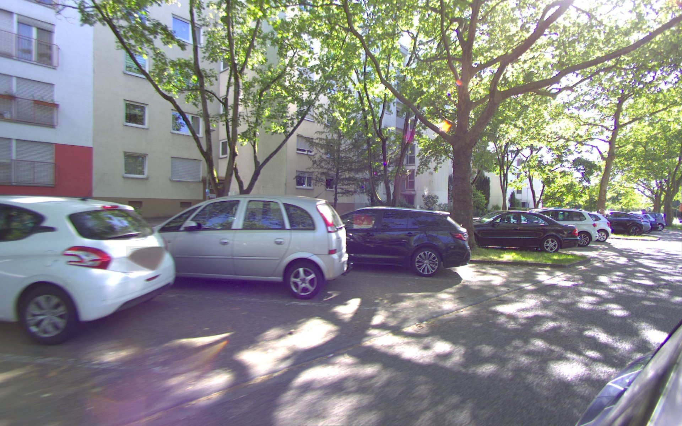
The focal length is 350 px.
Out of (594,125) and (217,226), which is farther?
(594,125)

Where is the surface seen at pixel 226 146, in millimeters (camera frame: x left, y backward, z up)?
(7415, -23655, 4050)

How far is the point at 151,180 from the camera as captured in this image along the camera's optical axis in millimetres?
20339

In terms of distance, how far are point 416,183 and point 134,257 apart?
1458 inches

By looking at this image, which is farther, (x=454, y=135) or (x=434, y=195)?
(x=434, y=195)

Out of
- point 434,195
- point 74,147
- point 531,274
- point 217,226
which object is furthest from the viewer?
point 434,195

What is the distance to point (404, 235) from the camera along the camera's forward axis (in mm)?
7721

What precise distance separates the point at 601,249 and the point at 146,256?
52.2ft

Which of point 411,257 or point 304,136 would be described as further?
point 304,136

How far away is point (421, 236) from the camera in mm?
7690

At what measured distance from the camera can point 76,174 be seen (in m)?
17.8

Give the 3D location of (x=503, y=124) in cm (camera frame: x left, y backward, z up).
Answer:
(-1095, -2305, 533)

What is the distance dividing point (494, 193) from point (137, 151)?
49007 mm

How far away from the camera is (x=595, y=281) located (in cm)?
767

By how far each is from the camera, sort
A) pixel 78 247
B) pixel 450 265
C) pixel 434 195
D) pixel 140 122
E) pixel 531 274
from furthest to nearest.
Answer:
1. pixel 434 195
2. pixel 140 122
3. pixel 531 274
4. pixel 450 265
5. pixel 78 247

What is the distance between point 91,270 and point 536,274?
853 cm

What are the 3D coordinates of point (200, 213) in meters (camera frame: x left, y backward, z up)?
(2.27, -5.89, -0.08)

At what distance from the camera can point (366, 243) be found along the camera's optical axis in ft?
25.7

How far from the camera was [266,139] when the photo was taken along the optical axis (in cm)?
2116

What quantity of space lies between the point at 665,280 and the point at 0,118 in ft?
79.3

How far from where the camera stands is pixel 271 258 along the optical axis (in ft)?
18.4

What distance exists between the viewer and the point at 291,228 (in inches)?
223

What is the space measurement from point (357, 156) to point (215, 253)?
22.0m
